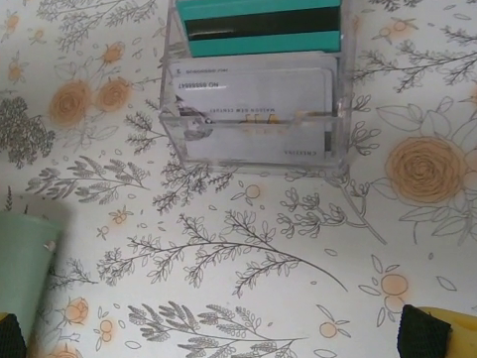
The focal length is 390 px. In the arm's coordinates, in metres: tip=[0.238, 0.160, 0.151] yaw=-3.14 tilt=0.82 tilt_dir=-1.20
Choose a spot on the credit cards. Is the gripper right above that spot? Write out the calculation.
Credit cards: at (258, 24)
Spot straight below the gripper: (297, 315)
Error right in the image ≈ 0.000 m
Error up in the image ≈ 0.150 m
Image right, in the arm's axes = (cos(yaw), sin(yaw)) = (cos(-3.14), sin(-3.14)) = (-1.000, -0.002)
Image up, in the arm's axes = (-sin(yaw), cos(yaw)) = (0.002, -1.000)
Move = error right · image right + error up · image up = 0.000 · (-1.000, -0.002) + 0.150 · (0.002, -1.000) = (0.000, -0.150) m
Goal = tip + move = (0.238, 0.160) + (0.000, -0.150) = (0.238, 0.010) m
Distance to move = √(0.000² + (-0.150)²) = 0.150 m
Lined up (within 0.02 m)? 0.150 ≥ 0.02, so no
